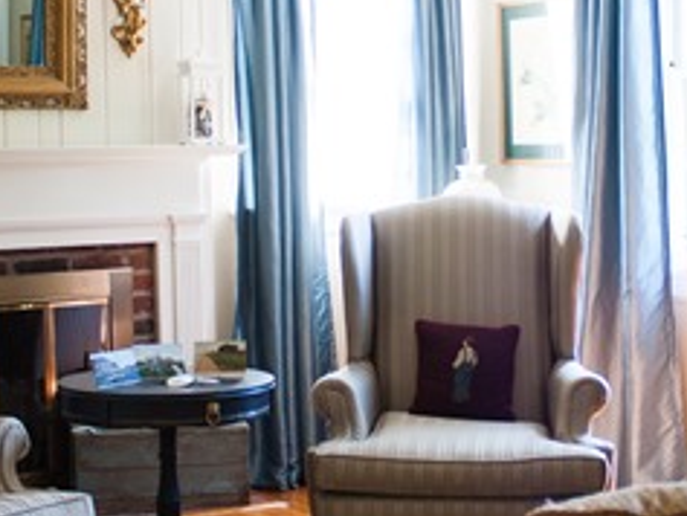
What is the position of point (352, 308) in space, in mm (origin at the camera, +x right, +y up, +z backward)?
(27, -151, -4724)

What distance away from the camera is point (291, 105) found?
19.6 ft

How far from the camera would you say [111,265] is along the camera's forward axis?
5.79m

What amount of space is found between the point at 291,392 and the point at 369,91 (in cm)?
127

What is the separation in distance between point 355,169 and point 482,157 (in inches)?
20.7

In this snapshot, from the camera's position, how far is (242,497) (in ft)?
18.6

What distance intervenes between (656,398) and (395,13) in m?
1.89

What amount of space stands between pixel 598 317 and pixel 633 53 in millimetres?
913

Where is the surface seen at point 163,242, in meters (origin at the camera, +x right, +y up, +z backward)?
(-0.66, 0.06, -5.84)

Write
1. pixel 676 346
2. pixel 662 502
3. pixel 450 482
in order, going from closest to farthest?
1. pixel 662 502
2. pixel 450 482
3. pixel 676 346

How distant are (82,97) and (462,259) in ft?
5.60

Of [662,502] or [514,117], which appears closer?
[662,502]

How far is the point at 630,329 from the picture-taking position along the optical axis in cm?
535

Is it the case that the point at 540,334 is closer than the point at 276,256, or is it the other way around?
the point at 540,334

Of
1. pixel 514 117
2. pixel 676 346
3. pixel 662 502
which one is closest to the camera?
pixel 662 502

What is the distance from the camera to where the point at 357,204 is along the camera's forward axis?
629 cm

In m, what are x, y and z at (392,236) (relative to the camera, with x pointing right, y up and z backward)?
(0.15, 0.07, -4.86)

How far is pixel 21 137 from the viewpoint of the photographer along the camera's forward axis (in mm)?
5653

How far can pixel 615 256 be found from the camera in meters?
5.42

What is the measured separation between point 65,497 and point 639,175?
245 cm

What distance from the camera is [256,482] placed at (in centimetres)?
594

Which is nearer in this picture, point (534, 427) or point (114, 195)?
point (534, 427)

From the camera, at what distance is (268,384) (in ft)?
13.4
